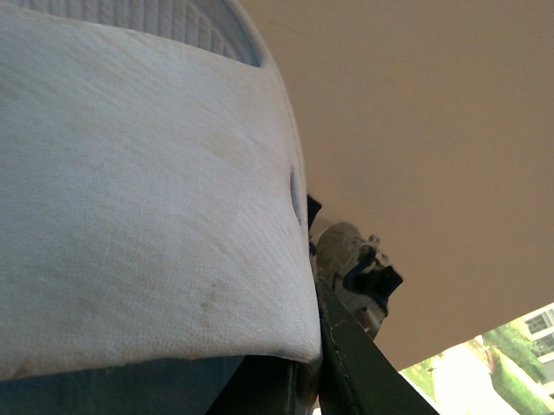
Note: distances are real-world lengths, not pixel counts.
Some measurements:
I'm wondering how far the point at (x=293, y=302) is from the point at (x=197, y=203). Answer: 28 mm
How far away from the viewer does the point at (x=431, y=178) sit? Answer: 399 mm
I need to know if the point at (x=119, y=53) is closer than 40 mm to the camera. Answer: no
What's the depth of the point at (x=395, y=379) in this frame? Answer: 64 mm
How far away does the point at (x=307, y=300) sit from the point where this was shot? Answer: 75 mm
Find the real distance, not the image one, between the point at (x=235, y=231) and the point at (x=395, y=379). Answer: 40 mm
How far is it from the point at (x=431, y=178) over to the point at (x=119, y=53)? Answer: 391 mm
